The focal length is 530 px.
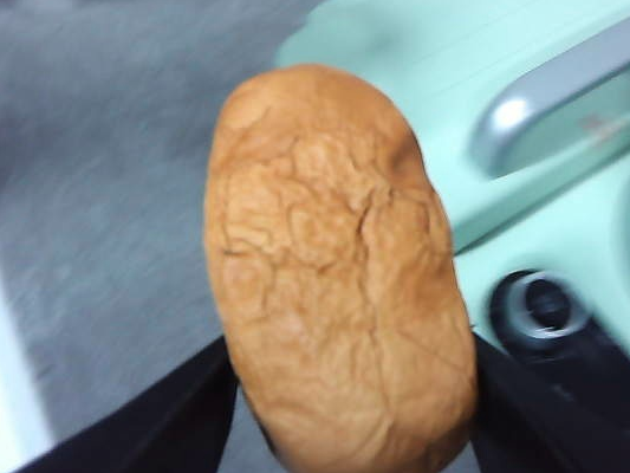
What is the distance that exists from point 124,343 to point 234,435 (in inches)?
3.60

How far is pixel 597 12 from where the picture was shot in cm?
29.9

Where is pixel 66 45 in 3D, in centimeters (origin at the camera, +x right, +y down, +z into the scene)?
(-21.6, -16.7, 47.6)

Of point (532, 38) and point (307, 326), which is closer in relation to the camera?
point (307, 326)

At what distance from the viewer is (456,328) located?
0.100 meters

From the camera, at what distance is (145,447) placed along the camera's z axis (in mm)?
79

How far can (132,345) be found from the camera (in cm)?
33.8

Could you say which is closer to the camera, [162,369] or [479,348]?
[479,348]

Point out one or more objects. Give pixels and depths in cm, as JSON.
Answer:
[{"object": "steel handle", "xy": [575, 85], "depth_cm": 23.3}, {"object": "mint-green appliance", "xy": [550, 81], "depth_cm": 23.4}, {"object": "potato", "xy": [337, 282], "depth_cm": 9.5}, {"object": "dial", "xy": [540, 309], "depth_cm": 24.0}]

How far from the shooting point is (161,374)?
32.7cm

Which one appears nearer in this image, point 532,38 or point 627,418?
point 627,418

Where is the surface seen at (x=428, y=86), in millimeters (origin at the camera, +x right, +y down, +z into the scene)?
(62, -83, 289)

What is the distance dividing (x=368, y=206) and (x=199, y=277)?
0.890ft

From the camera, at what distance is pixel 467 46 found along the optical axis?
29.9 cm

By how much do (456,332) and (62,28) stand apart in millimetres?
506

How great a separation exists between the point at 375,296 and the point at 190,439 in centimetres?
4.0

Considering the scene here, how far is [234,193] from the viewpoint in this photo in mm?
102

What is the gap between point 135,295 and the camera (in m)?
0.354
